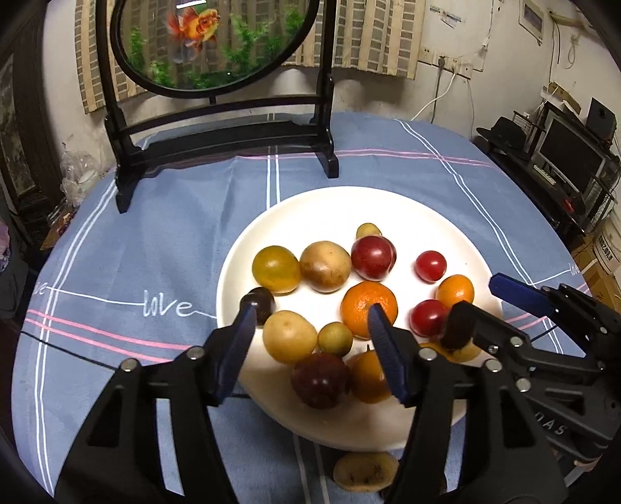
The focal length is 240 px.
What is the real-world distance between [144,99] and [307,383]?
1.176 m

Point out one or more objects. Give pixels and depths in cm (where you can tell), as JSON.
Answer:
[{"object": "red plum", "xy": [373, 256], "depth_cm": 19.5}, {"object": "striped curtain", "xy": [373, 35]}, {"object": "white plate", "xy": [310, 208], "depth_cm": 25.3}, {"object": "pale yellow fruit", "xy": [288, 336], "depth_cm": 14.9}, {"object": "little red tomato", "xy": [429, 264], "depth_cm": 20.5}, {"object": "small green fruit", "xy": [334, 338], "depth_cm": 15.6}]

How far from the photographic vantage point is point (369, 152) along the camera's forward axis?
0.387m

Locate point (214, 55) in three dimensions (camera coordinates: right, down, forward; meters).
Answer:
(-0.134, -0.265, 0.233)

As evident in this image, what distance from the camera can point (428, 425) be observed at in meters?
0.042

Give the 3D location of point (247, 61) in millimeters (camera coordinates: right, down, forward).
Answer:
(-88, -259, 253)

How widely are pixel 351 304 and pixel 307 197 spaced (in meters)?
0.130

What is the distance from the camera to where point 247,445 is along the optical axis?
0.122 m

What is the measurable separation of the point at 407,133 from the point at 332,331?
0.466 m

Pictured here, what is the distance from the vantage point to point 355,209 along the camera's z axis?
26.4 centimetres

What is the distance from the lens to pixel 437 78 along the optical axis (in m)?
0.790

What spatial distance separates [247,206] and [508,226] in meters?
0.389

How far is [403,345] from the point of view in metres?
0.081

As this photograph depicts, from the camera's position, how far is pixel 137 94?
0.675 m

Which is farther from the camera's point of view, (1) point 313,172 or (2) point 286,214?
(1) point 313,172

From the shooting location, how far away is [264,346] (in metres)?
0.168

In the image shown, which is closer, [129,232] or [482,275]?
[482,275]

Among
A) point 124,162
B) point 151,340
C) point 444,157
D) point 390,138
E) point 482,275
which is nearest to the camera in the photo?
point 151,340
